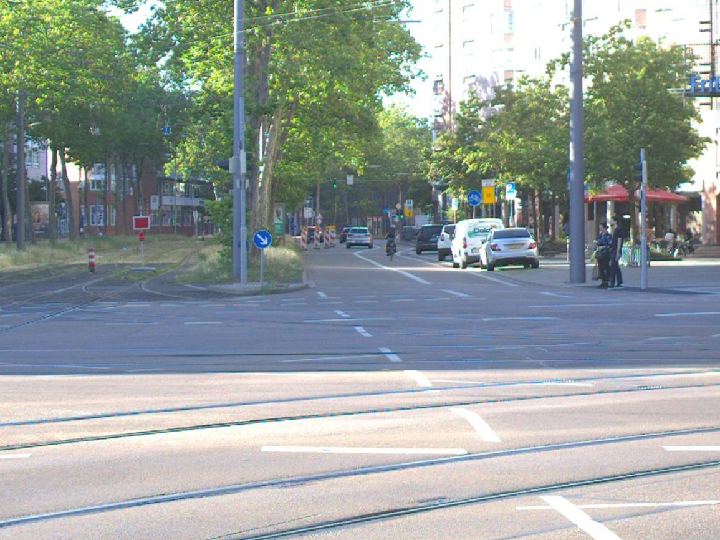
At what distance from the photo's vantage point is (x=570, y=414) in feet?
56.6

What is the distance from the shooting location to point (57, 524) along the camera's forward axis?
11.6 m

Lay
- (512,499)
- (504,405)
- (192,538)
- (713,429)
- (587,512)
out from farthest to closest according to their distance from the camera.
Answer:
(504,405) → (713,429) → (512,499) → (587,512) → (192,538)

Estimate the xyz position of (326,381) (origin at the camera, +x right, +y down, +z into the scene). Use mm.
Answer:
(-337, 1127, 21753)

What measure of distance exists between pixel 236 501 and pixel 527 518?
1.79 m

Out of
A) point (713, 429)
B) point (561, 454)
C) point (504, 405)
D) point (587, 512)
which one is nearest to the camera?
point (587, 512)

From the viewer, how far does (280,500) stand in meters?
12.3

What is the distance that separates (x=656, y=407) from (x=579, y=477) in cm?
459

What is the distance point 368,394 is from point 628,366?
476 cm

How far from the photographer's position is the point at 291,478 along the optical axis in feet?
43.9

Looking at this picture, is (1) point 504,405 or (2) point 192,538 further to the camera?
(1) point 504,405

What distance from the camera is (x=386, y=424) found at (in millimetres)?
16786

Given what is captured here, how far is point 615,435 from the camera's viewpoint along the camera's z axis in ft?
52.1

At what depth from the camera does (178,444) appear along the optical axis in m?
15.5

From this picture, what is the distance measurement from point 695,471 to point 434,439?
2409mm

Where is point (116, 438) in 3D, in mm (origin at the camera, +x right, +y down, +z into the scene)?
(-1823, 1253, 16079)

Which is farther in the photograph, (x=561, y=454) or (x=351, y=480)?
(x=561, y=454)

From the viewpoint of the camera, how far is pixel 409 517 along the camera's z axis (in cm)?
1165

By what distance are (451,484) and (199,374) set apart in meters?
10.1

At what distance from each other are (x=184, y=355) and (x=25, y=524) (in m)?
15.1

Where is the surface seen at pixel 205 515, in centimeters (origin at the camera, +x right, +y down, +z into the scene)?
(-84, 133, 1169)

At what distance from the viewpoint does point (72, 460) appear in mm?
14303

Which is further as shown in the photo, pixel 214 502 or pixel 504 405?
pixel 504 405
